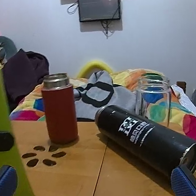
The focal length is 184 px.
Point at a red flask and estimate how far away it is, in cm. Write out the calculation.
Pixel: (60, 109)
Edge pixels: (44, 111), (75, 107)
Span in pixels = √((75 − 44)² + (111 − 107)²) = 31 px
Real span ≈ 5.8 cm
Depth = focal length × real span ÷ span in pixels = 184 × 5.8 ÷ 31 = 34.4 cm
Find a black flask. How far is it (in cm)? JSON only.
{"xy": [149, 139], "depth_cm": 24.1}
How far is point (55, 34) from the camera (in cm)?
177.6
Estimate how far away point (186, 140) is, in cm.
21.0
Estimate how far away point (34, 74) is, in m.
1.070
